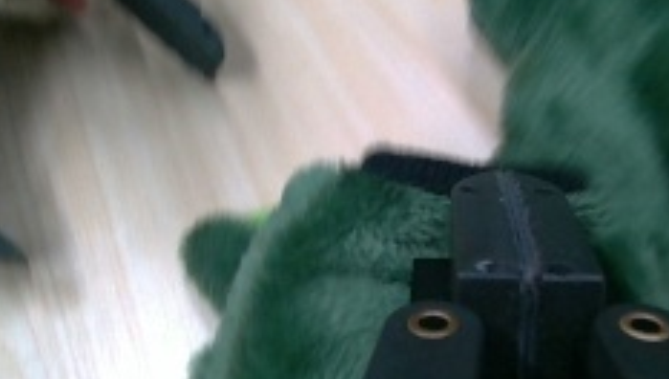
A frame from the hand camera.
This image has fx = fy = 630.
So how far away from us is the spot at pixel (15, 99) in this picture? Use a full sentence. In this image, the depth of the spot at pixel (15, 99) is roughly 24.1 cm.
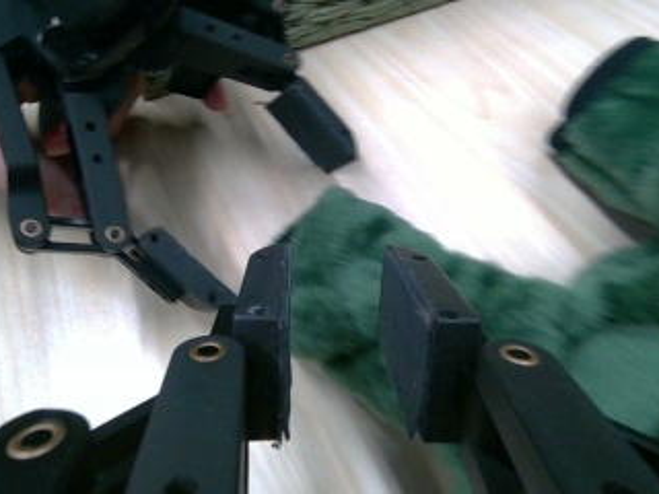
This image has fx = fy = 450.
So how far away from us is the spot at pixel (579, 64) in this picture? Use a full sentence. In this image, the depth of the spot at pixel (579, 64) is roughly 24.1 cm.
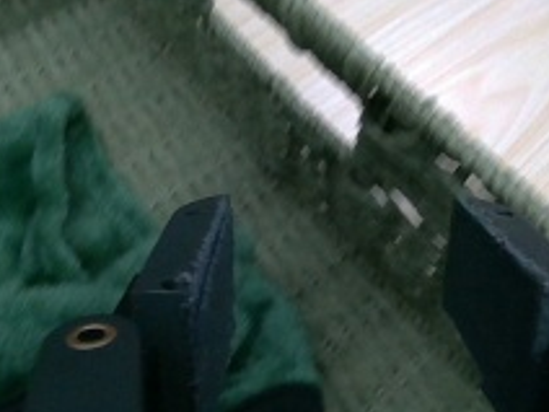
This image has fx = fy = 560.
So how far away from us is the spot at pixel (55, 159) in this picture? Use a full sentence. In this image, the depth of the spot at pixel (55, 159) is roughly 23.0 cm.
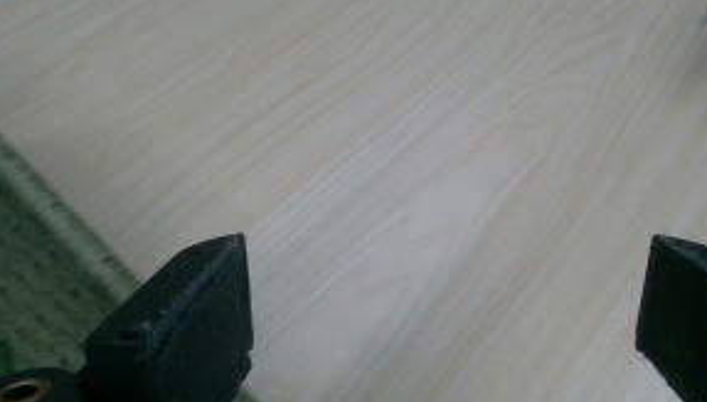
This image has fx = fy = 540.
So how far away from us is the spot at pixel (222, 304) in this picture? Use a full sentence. In this image, the depth of the spot at pixel (222, 304) is roughly 8.5 cm.
